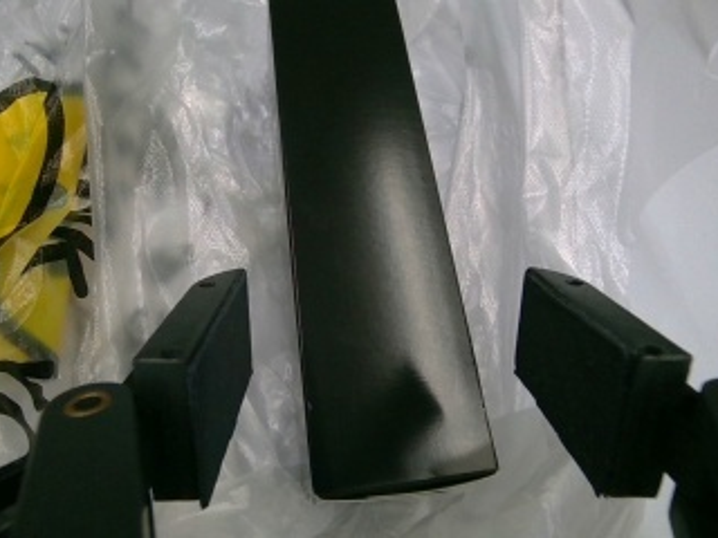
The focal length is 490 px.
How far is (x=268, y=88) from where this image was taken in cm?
21.5

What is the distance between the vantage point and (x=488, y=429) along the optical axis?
0.427 ft

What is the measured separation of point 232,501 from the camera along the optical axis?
0.501 ft

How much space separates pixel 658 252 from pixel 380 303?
173mm

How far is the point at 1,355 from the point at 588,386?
0.155 m

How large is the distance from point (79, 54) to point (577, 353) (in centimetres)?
20.3

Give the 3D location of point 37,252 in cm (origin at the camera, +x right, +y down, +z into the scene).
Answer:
(-10.6, -0.6, 15.6)

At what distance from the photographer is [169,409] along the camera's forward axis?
0.067m

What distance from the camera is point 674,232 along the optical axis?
0.244 m

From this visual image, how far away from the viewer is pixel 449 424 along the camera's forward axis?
0.420ft

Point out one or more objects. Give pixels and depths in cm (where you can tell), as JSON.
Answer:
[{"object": "clear plastic bag", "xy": [14, 258]}, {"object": "long black Oreo box", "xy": [373, 245], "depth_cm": 14.2}]

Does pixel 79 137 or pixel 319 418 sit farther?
pixel 79 137

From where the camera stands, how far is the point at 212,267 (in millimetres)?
184

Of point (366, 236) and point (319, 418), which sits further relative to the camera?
point (366, 236)

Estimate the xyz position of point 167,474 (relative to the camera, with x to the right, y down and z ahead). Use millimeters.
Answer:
(-28, 30, 69)

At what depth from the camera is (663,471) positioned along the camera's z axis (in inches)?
2.86

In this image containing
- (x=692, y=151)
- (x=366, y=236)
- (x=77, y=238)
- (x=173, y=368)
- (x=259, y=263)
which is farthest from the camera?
(x=692, y=151)

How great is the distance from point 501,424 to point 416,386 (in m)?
0.065
